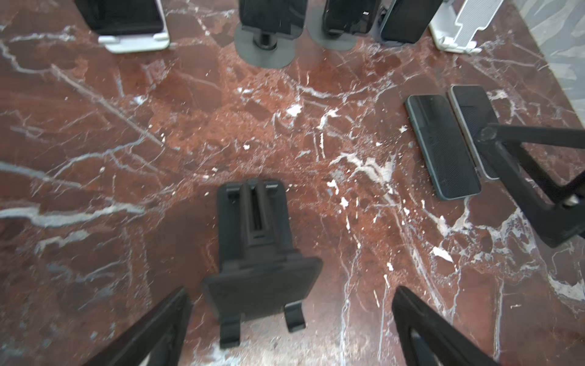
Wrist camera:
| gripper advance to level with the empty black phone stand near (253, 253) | 0.038 m. |
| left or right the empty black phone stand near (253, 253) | Left. |
